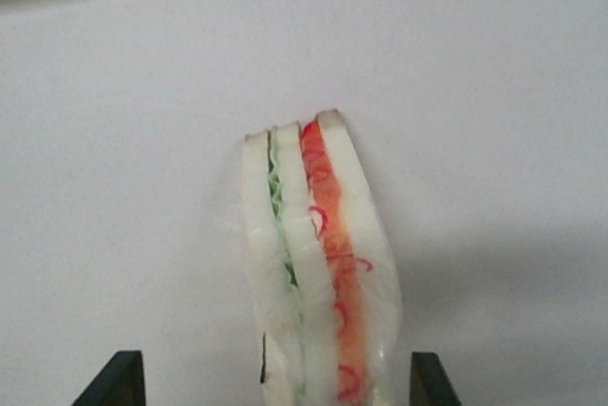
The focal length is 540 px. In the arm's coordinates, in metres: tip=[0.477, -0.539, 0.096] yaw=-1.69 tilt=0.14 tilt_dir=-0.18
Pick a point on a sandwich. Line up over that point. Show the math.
Sandwich: at (320, 299)
Where the gripper would land: (285, 342)
Error right in the image ≈ 0.012 m
Error up in the image ≈ 0.015 m
Image right, in the arm's axes = (cos(yaw), sin(yaw)) = (cos(-1.69), sin(-1.69)) = (-0.119, -0.993)
Image up, in the arm's axes = (-sin(yaw), cos(yaw)) = (0.993, -0.119)
Move = error right × image right + error up × image up = 0.012 × (-0.119, -0.993) + 0.015 × (0.993, -0.119) = (0.013, -0.014) m
Target = tip + move = (0.477, -0.539) + (0.013, -0.014) = (0.490, -0.553) m
Distance to move = √(0.013² + (-0.014)²) = 0.019 m
Already lined up (within 0.02 m)? 0.019 < 0.02, so yes
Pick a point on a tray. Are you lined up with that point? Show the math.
Tray: at (82, 133)
Where the gripper would land: (285, 342)
Error right in the image ≈ -0.098 m
Error up in the image ≈ 0.081 m
Image right, in the arm's axes = (cos(yaw), sin(yaw)) = (cos(-1.69), sin(-1.69)) = (-0.119, -0.993)
Image up, in the arm's axes = (-sin(yaw), cos(yaw)) = (0.993, -0.119)
Move = error right × image right + error up × image up = -0.098 × (-0.119, -0.993) + 0.081 × (0.993, -0.119) = (0.092, 0.088) m
Target = tip + move = (0.477, -0.539) + (0.092, 0.088) = (0.569, -0.451) m
Distance to move = √(0.092² + 0.088²) = 0.127 m
Lined up (within 0.02 m)? 0.127 ≥ 0.02, so no
